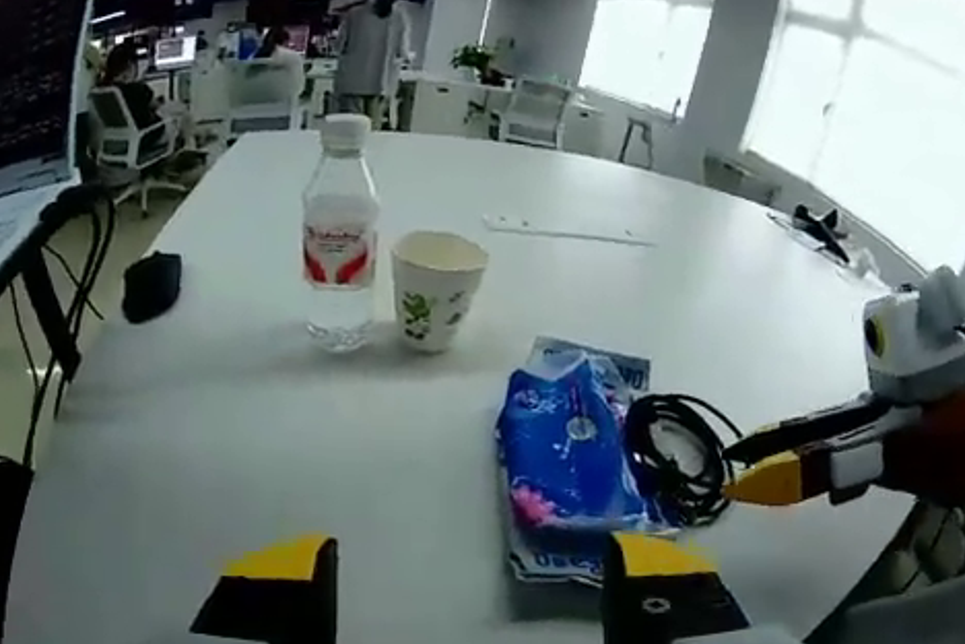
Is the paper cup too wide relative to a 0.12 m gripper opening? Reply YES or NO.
NO

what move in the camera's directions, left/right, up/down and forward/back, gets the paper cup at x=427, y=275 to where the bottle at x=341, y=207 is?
0.053 m to the left, 0.039 m up and 0.039 m back

